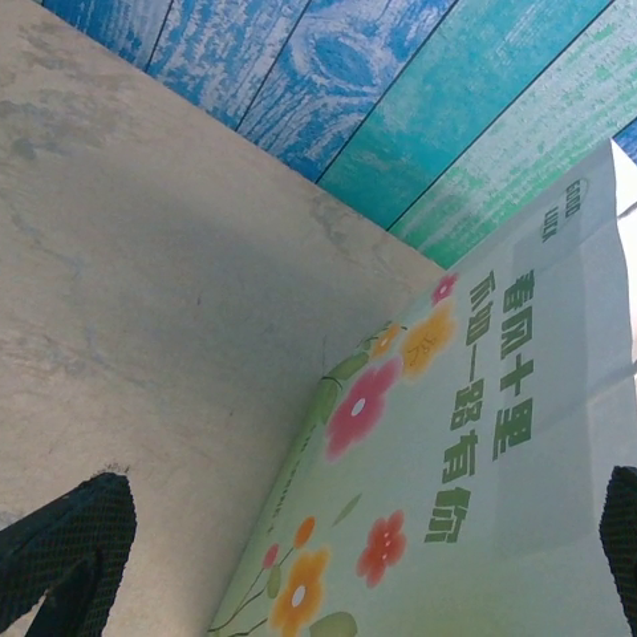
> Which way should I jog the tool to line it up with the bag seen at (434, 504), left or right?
For the bag seen at (434, 504), it's right.
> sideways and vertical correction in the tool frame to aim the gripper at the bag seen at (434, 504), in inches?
It's 0.9 in to the right and 2.7 in down.
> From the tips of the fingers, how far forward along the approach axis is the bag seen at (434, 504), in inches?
2.5 in or so.
